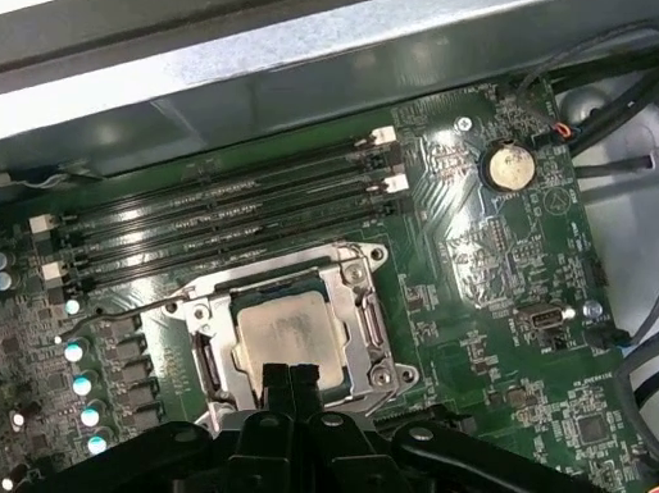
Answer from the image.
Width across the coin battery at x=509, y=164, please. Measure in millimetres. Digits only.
23
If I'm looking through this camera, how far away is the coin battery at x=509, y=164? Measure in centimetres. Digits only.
22.1
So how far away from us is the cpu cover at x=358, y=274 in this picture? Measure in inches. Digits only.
8.6
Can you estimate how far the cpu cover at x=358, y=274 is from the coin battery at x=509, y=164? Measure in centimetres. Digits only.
8.2
